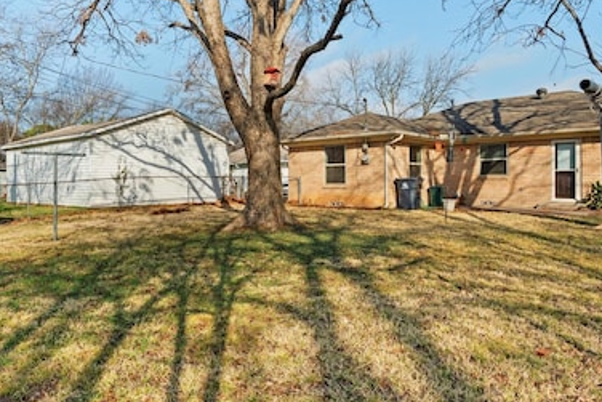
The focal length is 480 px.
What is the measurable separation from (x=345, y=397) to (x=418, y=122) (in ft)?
53.6

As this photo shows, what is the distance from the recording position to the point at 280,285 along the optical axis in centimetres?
530

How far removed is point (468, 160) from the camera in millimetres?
15825

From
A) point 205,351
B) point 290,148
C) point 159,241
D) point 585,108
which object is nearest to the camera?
point 205,351

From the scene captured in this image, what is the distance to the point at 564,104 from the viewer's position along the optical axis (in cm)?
1556

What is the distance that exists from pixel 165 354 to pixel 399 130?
38.8 ft

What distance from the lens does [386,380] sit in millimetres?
2984

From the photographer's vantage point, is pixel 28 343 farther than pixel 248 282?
No

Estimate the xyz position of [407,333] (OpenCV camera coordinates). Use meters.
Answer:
(0.82, 1.02, 3.75)

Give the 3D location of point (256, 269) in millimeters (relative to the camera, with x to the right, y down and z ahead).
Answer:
(-555, 864, 6122)

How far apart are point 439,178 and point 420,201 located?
1.77 metres

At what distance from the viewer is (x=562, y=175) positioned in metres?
14.2

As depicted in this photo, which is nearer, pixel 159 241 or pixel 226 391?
pixel 226 391

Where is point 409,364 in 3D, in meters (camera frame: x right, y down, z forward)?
(0.71, 1.07, 3.21)

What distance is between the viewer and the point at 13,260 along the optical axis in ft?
23.5

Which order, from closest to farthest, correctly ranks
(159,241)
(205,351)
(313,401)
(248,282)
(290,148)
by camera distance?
(313,401), (205,351), (248,282), (159,241), (290,148)

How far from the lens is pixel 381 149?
48.1 feet

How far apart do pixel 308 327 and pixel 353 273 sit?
2.06 meters

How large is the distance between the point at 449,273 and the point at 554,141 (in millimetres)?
10397

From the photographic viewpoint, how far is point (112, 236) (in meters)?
9.56

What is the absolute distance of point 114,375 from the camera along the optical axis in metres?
3.09

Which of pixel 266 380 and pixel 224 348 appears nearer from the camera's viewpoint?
pixel 266 380

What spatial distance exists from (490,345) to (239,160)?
98.6 ft
